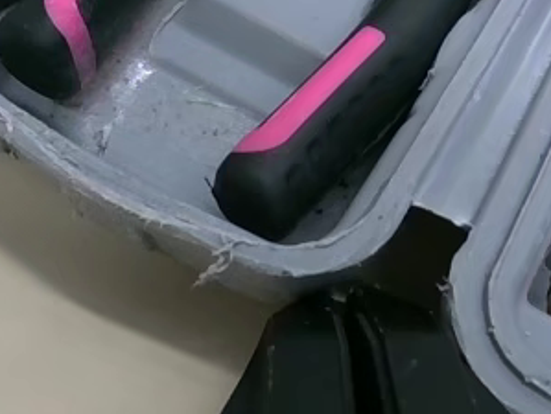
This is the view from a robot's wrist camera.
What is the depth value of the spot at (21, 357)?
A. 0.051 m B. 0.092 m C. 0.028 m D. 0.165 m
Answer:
B. 0.092 m
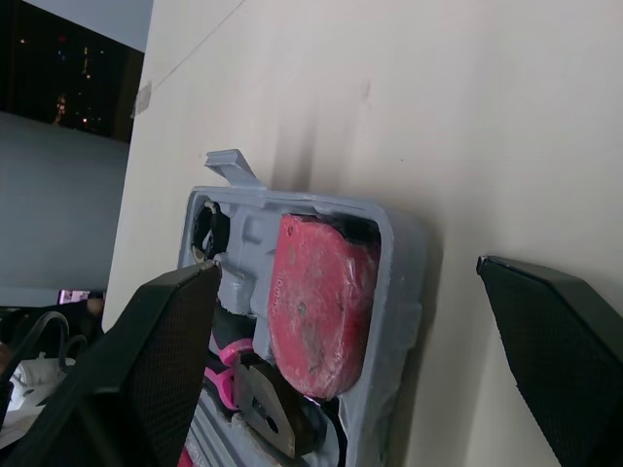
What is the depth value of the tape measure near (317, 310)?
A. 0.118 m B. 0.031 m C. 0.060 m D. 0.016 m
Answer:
A. 0.118 m
